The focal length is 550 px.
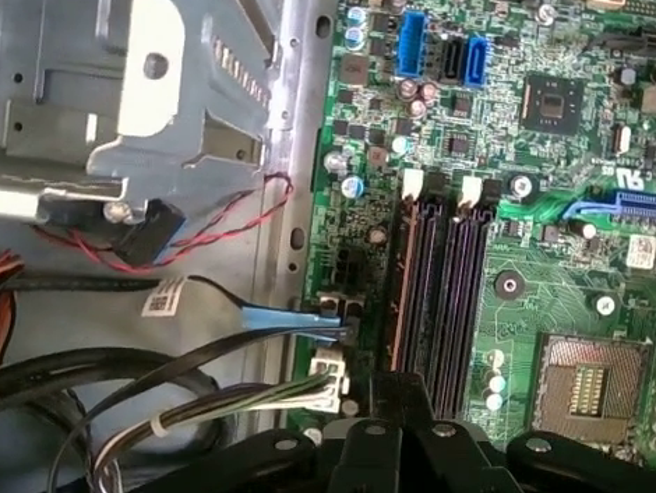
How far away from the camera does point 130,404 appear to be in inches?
9.20

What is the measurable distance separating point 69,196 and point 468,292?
158 millimetres

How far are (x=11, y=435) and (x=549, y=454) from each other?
0.223 meters

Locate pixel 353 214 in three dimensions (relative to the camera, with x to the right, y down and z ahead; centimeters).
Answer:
(1.0, -1.2, 21.1)

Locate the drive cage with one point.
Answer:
[122,46]

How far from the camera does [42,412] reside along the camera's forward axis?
0.641 ft

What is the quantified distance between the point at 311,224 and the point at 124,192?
133 mm

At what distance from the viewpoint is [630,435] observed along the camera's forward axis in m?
0.220

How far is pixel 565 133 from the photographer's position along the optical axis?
8.10 inches

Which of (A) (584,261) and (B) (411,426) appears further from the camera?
(A) (584,261)

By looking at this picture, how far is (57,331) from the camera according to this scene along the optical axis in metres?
0.232

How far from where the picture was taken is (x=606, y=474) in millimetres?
94

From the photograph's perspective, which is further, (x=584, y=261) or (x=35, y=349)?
(x=35, y=349)

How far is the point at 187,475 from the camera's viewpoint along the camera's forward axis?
9.8 centimetres

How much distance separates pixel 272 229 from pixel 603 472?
0.155 meters

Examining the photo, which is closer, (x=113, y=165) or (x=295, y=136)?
(x=113, y=165)

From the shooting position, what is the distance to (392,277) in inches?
8.26

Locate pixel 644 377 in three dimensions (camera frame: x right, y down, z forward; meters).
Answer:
(0.127, 0.053, 0.215)
